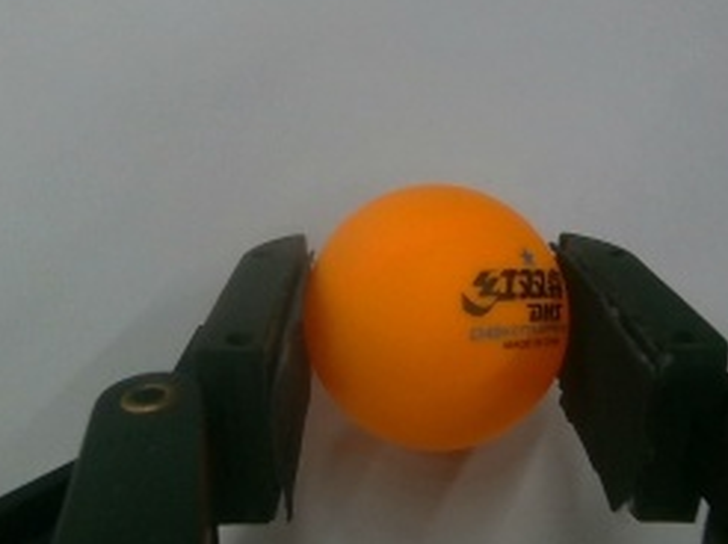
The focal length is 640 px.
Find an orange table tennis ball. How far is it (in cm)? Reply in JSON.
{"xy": [436, 314], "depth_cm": 7.1}
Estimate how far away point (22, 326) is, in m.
0.116
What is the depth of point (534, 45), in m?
0.181
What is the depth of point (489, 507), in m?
0.107
